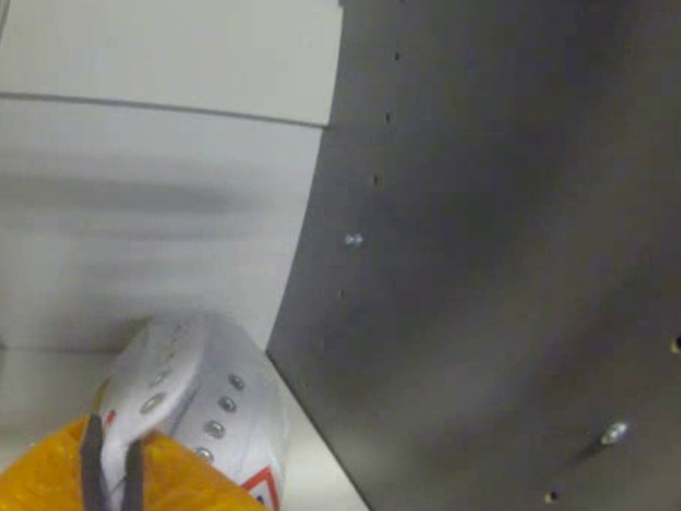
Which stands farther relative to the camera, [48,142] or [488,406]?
[48,142]

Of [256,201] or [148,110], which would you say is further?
[256,201]

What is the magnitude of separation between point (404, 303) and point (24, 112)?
0.615 ft

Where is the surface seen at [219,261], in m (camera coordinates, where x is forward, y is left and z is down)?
(0.256, 0.064, 0.004)

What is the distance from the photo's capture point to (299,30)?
0.226 meters

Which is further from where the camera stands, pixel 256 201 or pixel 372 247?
pixel 256 201

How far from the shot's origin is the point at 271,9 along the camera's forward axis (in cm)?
21.5

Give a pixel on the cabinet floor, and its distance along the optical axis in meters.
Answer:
(35,389), 0.196 meters

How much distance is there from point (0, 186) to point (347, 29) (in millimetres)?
193

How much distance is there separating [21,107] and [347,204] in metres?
0.158

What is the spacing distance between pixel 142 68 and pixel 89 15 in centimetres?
3.8

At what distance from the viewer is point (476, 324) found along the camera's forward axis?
161 mm

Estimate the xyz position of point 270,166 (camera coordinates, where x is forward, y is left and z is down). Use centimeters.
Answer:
(24.7, 3.5, -5.1)

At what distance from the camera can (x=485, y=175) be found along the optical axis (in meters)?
0.160

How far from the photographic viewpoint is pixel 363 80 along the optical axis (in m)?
0.219

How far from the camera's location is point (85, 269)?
0.725 ft

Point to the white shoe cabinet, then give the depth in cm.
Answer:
(17, 205), 19.0 cm

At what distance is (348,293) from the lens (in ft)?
0.749

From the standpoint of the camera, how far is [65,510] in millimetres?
81
